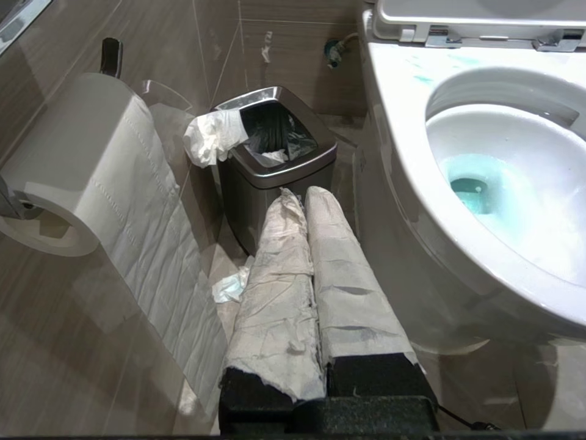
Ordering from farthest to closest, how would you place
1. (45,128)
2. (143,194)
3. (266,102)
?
(266,102) > (143,194) > (45,128)

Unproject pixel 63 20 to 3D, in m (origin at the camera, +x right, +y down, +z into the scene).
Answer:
(-0.181, -0.157, 0.300)

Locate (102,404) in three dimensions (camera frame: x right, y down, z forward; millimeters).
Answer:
(-213, 206, 425)

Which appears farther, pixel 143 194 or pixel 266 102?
pixel 266 102

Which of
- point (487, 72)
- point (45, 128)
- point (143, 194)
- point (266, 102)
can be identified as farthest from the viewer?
point (266, 102)

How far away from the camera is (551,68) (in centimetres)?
63.4

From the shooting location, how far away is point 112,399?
448 millimetres

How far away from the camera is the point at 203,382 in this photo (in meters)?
0.522

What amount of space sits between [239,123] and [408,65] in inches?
11.02

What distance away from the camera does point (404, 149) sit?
1.693ft

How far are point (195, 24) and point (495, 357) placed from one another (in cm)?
80.7

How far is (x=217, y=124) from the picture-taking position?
2.259ft

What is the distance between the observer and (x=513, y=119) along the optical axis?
0.680 m

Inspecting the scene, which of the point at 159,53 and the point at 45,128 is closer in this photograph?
the point at 45,128

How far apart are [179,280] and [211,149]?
353mm

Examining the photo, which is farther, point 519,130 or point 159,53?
point 519,130

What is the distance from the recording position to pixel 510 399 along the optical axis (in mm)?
732

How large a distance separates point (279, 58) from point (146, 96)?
68.9 cm

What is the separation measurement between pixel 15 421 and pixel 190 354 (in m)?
0.177

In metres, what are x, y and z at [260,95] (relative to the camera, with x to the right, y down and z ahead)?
(-0.065, -0.240, 0.768)

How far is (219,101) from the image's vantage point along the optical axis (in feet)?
2.827

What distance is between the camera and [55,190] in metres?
0.199

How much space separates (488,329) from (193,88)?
0.566m
